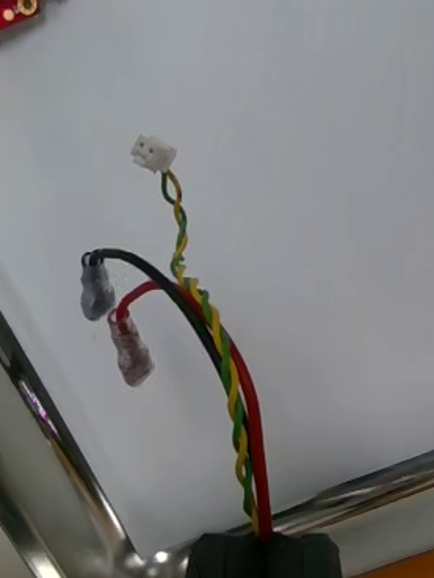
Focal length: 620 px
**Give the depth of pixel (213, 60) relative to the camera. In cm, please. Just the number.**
19.6

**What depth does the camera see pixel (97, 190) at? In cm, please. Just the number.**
21.4

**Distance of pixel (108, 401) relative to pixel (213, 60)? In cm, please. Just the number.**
13.0

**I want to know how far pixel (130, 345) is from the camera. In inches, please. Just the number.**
9.0

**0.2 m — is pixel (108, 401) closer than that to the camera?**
No

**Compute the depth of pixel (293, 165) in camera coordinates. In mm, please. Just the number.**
203

